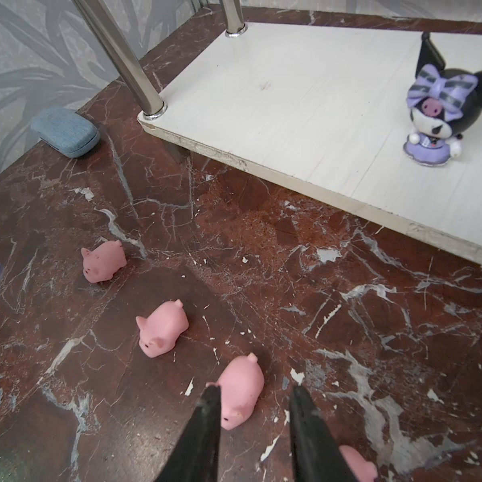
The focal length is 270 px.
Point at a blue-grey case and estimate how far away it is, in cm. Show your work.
Location: (62, 127)
Edge pixels: (53, 147), (76, 114)
Apparent size = √((76 - 53)² + (147 - 114)²) = 40 px
Actual size ≈ 6.1 cm
Depth = focal length × actual size / apparent size = 270 × 6.1 / 40 = 41.2 cm
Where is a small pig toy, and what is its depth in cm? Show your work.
Location: (166, 323)
Edge pixels: (154, 311), (173, 348)
Apparent size = √((173 - 154)² + (348 - 311)²) = 42 px
Actual size ≈ 3.3 cm
Depth = focal length × actual size / apparent size = 270 × 3.3 / 42 = 21.2 cm
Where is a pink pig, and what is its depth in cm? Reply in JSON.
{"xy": [241, 380], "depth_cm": 19.1}
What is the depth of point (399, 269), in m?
0.22
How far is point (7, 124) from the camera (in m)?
0.52
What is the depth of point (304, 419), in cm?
7.5
